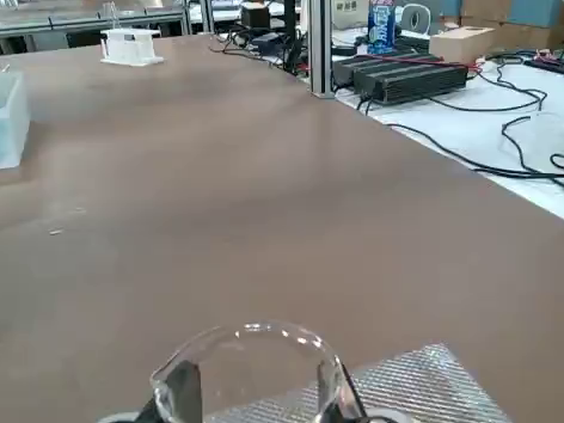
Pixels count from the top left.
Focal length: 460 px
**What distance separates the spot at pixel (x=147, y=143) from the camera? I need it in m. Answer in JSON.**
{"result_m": 0.851}

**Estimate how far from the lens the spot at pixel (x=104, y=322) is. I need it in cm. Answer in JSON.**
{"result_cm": 43.2}

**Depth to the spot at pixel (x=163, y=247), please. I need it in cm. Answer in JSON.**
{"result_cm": 54.0}

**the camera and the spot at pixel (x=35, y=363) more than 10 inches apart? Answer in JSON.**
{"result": true}

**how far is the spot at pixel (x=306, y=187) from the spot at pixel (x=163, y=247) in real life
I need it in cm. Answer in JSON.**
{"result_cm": 22.5}

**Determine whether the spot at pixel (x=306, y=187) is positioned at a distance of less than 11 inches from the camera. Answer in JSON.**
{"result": false}

